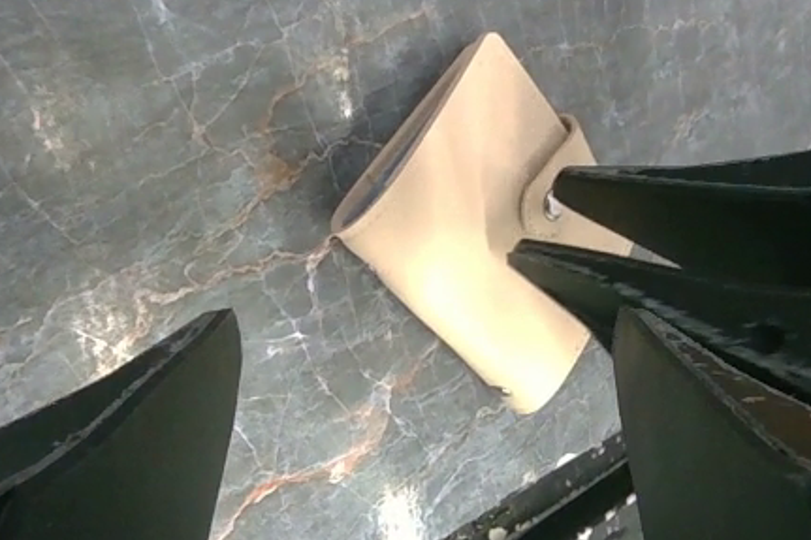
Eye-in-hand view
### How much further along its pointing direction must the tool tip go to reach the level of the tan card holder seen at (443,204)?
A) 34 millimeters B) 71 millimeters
B) 71 millimeters

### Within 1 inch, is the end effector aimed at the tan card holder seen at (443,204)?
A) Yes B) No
B) No

